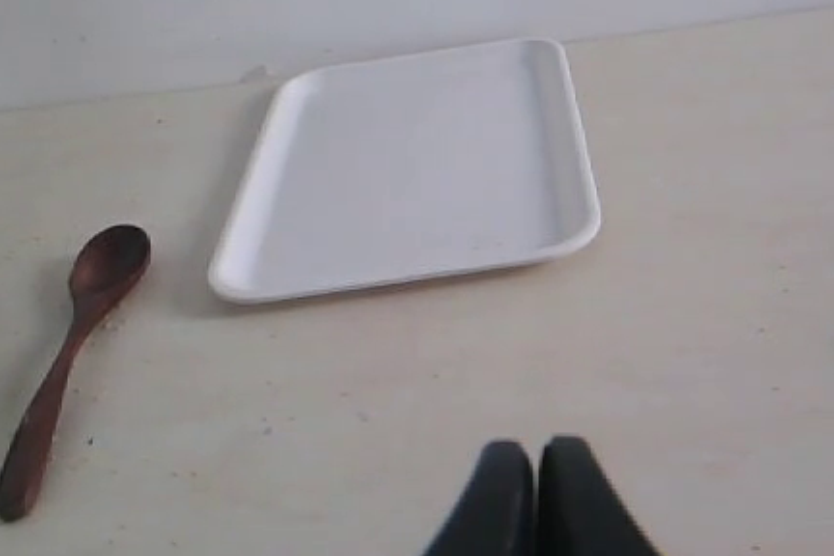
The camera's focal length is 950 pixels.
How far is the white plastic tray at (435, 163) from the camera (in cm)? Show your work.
Physical size ~ 19.4 cm
Edge pixels: (237, 194), (583, 142)
Apparent size = sqrt((583 - 237)**2 + (194 - 142)**2) = 350 px
Depth = focal length * physical size / apparent size = 950 * 19.4 / 350 = 52.7 cm
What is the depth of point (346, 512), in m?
0.348
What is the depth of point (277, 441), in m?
0.383
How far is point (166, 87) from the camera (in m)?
0.686
